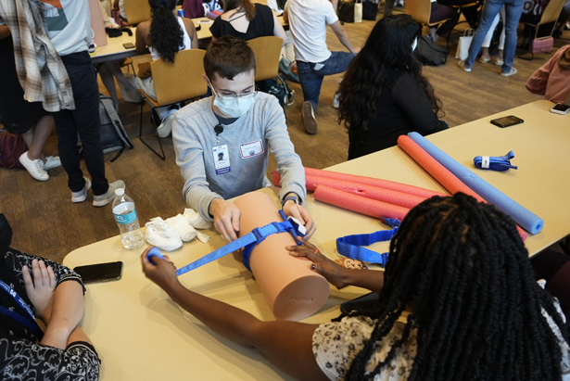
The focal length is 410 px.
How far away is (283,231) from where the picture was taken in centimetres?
115

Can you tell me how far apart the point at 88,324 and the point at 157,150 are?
2.56 metres

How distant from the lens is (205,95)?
3.45m

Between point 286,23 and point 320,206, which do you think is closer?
point 320,206

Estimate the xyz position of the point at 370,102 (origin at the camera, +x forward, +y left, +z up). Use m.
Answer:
(2.09, -0.44, 0.45)

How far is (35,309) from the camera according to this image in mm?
1140

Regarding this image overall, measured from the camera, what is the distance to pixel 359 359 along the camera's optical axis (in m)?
0.80

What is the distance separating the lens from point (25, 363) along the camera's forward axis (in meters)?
0.85

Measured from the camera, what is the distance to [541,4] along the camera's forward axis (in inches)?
192

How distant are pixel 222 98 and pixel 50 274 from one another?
2.58ft

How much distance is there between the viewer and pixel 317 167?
10.5 feet

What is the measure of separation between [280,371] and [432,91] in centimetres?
172

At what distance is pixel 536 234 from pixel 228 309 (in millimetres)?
1047

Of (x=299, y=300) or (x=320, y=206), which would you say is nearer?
(x=299, y=300)

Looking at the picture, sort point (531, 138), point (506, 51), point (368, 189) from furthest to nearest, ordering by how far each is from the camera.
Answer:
point (506, 51) → point (531, 138) → point (368, 189)

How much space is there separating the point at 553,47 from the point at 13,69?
624cm

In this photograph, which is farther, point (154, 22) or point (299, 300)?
point (154, 22)

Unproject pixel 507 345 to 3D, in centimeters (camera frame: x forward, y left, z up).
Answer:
(73, -40, -28)

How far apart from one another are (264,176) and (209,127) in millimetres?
374

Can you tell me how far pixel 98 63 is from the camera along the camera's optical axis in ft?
11.3

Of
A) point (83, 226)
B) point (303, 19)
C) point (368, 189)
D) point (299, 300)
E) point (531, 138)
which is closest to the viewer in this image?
point (299, 300)

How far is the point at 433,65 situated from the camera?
5141mm

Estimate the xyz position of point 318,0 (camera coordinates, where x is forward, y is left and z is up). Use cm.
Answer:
(355, -29, 165)
